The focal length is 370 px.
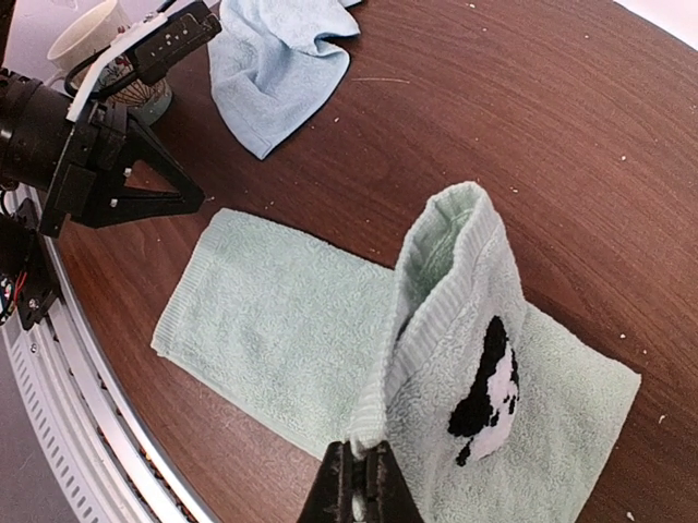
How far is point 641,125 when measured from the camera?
254 mm

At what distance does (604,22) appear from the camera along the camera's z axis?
31.4 cm

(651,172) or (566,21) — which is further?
(566,21)

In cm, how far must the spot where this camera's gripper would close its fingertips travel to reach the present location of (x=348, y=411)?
12.5

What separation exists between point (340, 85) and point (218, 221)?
17.2 centimetres

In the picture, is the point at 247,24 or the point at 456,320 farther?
the point at 247,24

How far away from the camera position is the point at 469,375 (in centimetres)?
12.4

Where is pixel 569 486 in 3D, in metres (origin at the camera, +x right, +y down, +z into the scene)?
(0.130, 0.137, 0.167)

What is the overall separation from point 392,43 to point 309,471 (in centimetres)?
38.7

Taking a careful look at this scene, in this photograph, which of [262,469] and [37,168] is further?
[262,469]

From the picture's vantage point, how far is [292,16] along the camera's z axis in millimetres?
339

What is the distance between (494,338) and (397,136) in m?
0.203

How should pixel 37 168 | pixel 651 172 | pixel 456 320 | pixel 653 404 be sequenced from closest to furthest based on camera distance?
pixel 456 320, pixel 37 168, pixel 653 404, pixel 651 172

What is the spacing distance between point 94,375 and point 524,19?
1.868 feet

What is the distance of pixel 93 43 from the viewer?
24.2 centimetres

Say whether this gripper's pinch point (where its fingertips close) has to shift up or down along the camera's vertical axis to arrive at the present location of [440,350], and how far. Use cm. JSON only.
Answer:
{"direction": "up", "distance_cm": 2.6}

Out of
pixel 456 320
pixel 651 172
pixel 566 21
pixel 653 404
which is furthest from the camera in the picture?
pixel 566 21

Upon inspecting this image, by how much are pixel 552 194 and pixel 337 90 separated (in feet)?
0.688

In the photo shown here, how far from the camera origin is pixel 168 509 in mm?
206

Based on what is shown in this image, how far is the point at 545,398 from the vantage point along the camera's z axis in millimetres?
189

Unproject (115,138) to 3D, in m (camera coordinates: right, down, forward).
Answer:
(-0.116, -0.058, 0.147)

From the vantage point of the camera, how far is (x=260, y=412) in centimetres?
22.2

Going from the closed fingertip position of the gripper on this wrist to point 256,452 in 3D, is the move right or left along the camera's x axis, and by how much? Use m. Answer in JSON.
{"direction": "left", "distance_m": 0.066}

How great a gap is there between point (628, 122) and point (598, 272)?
0.534 ft

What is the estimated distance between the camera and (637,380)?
0.589 ft

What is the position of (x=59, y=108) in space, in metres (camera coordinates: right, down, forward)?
(-0.158, -0.081, 0.143)

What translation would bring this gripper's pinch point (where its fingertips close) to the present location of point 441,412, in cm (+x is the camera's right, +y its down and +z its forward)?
(2.8, -0.2, 2.4)
